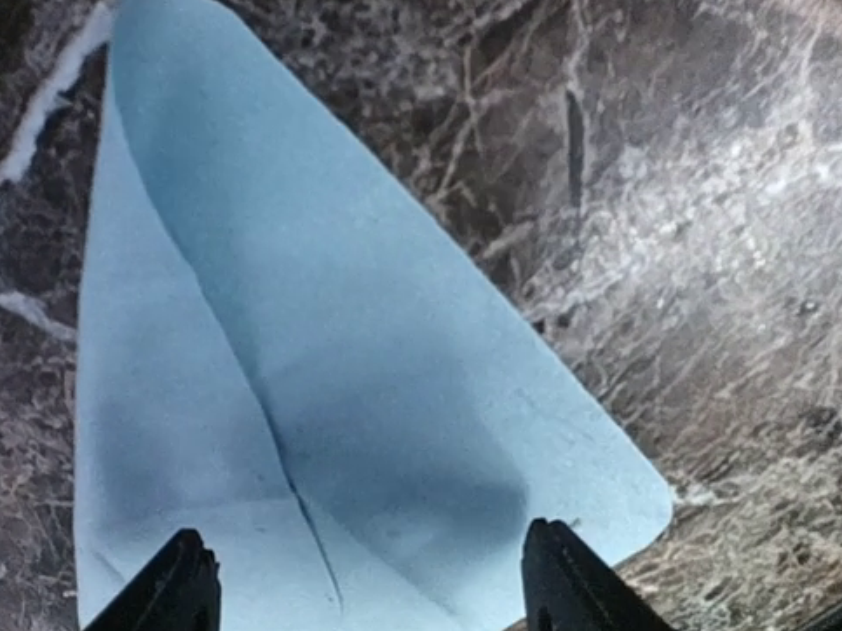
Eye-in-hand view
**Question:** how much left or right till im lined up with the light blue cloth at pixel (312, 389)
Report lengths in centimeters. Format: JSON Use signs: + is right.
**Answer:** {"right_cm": -1.0}

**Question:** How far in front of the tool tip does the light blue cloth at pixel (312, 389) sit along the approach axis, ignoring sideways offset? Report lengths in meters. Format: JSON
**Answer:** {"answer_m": 0.016}

